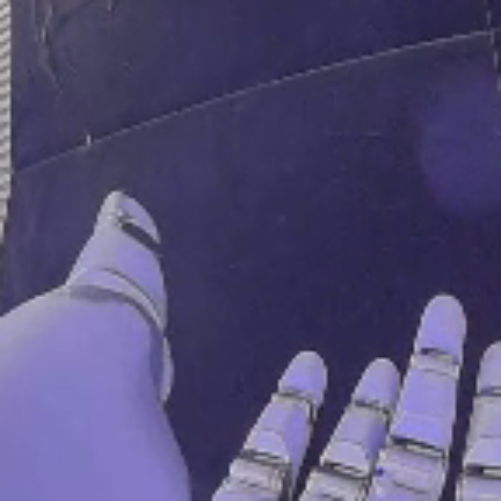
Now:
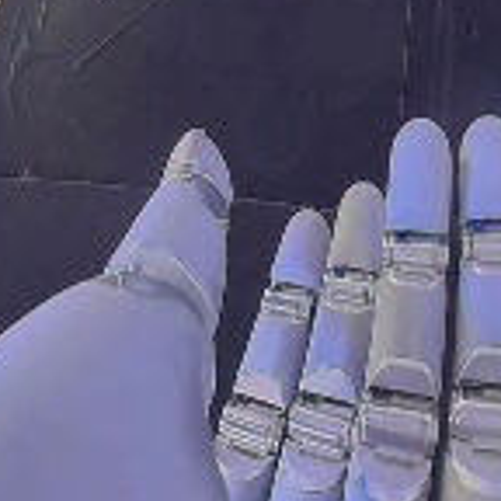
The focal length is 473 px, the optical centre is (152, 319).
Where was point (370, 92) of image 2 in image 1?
out of view
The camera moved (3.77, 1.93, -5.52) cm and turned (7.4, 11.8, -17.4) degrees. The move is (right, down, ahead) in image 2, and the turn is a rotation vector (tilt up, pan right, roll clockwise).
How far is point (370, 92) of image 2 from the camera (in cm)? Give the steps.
Match in image 1: out of view, so can't triangulate
Depth ≈ 70.3 cm
